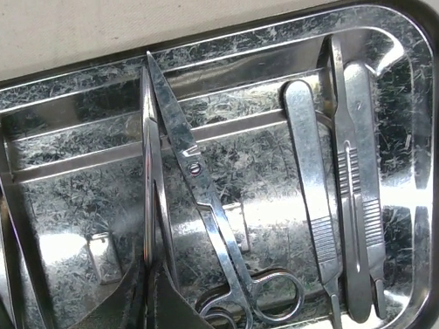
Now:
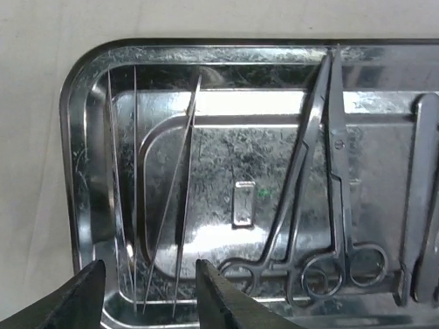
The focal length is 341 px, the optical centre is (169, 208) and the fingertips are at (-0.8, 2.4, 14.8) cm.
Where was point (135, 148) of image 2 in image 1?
out of view
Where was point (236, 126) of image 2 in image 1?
[66, 174]
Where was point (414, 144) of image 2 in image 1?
[294, 144]
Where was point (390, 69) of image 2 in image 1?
[234, 63]
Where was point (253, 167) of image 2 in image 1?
[102, 215]
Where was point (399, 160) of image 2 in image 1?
[281, 167]
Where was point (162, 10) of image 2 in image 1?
out of view
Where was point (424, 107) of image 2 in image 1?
[293, 98]
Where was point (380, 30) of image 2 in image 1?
[206, 19]
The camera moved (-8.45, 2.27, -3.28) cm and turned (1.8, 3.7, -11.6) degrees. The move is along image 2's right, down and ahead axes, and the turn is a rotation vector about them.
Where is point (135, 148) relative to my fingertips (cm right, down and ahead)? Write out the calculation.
Same point in image 1: out of view, so can't triangulate
Estimated depth ~ 17.6 cm
Right of the camera = (x - centre x) * depth / focal length = (135 - 169) * 17.6 / 341 = -1.8 cm
Down from the camera = (y - centre y) * depth / focal length = (148 - 208) * 17.6 / 341 = -3.1 cm
Offset = (right, down, depth) - fingertips = (-1.8, -3.1, 17.6) - (-0.8, 2.4, 14.8) = (-1.0, -5.5, 2.8) cm
If I closed now, would that point be between the fingertips? no
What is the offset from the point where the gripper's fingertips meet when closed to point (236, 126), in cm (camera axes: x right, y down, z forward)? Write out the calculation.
Same point in image 1: (66, 174)
Lens distortion: small
Corrected for the turn = (66, 174) rotated by (-1.8, -3.7, 11.6) degrees = (50, 162)
Parallax in x = 50 - 236 = -186 px
Pixels from centre = 50 - 169 = -119 px
Depth = (focal length * move right - pixels from centre * move ahead) / parallax = (341 * (-8.45) - (-119) * (-3.28)) / (-186) = (-2881.45 - 390.32) / (-186) = -3271.77 / (-186) = 17.6 cm
Right of the camera = (x - centre x) * depth / focal length = (236 - 169) * 17.6 / 341 = 3.5 cm
Down from the camera = (y - centre y) * depth / focal length = (126 - 208) * 17.6 / 341 = -4.2 cm
Offset = (right, down, depth) - fingertips = (3.5, -4.2, 17.6) - (-0.8, 2.4, 14.8) = (4.3, -6.6, 2.8) cm
If I closed now, would that point be between the fingertips? no
